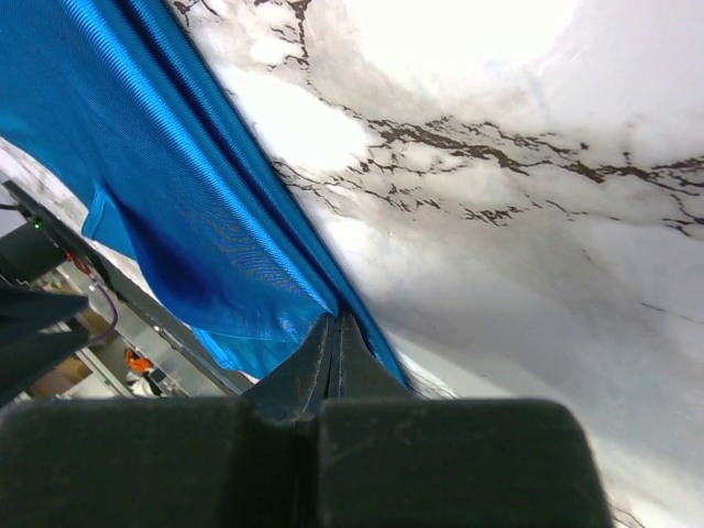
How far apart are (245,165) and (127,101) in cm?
5.0

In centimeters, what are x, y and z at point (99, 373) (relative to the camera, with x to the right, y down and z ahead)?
(-131.1, 55.0, 219.5)

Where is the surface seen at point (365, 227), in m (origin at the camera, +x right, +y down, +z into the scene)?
(0.003, -0.011, 0.117)

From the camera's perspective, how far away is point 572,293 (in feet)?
0.29

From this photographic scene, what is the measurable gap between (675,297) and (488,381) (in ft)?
0.21

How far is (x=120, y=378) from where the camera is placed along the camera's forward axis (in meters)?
2.21

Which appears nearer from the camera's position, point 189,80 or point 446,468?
point 446,468

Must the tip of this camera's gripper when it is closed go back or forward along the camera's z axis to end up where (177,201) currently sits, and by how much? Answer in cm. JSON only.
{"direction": "forward", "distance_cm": 2.6}

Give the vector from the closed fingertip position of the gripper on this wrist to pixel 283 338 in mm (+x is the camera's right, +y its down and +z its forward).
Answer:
(-28, 14, 54)

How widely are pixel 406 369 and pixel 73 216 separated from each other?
0.40 m

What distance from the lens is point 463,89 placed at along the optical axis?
2.89 inches

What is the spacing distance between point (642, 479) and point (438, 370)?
61mm

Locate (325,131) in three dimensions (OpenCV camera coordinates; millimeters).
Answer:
(-7, -32, 103)

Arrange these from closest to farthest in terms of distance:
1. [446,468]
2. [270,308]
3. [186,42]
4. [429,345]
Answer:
[446,468] → [186,42] → [429,345] → [270,308]

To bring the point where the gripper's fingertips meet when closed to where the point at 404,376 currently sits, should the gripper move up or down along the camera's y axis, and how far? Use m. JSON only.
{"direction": "down", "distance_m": 0.022}

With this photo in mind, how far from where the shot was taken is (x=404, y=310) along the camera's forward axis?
0.13 meters

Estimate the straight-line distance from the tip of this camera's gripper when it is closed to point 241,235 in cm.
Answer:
4.6

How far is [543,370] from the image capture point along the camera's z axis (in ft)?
0.36

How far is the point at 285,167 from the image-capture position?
0.12 m

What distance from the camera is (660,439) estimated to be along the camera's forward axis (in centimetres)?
9.8

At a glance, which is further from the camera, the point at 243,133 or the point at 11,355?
the point at 11,355

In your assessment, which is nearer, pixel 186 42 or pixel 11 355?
pixel 186 42

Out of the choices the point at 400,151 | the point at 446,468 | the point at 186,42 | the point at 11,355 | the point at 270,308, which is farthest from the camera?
the point at 11,355

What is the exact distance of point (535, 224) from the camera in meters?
0.08

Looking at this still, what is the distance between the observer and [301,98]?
10.0 centimetres

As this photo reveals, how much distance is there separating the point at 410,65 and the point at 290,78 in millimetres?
34

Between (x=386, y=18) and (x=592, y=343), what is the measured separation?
0.08 metres
